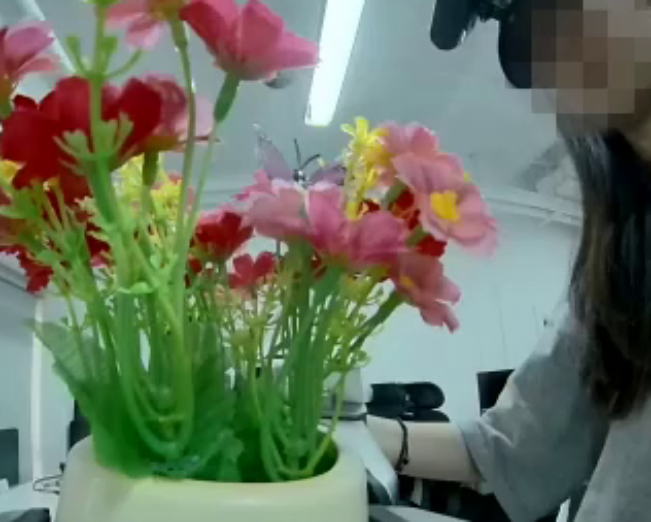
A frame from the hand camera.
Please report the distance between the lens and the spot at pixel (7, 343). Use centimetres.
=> Approx. 91.2 centimetres.
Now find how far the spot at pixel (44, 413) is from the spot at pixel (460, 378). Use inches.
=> Approx. 117.0 inches.
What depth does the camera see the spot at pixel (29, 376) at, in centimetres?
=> Approx. 101.2 centimetres.
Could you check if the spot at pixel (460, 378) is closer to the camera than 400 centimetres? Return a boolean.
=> True
